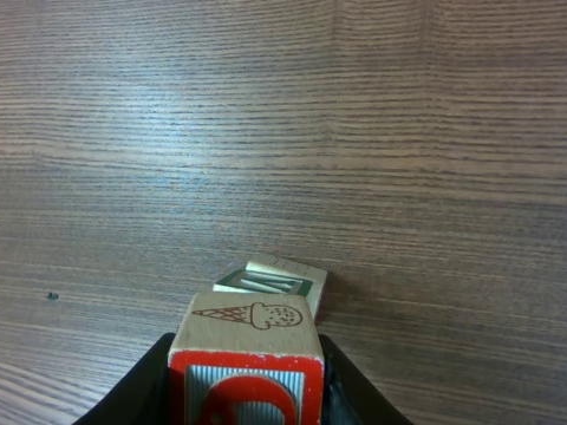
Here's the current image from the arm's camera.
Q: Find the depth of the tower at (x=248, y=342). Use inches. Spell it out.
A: Three inches.
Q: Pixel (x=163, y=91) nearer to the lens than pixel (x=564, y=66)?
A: No.
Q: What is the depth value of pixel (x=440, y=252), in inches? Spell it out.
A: Seven inches.
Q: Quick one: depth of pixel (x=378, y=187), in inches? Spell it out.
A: Seven inches.
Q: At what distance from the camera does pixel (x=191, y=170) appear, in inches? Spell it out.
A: Seven inches.
